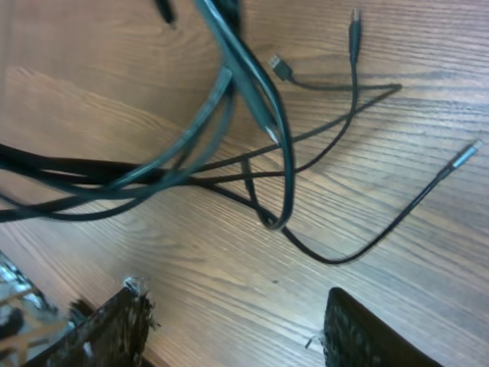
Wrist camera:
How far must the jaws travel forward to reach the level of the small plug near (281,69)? About 321 mm
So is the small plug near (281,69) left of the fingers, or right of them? Right
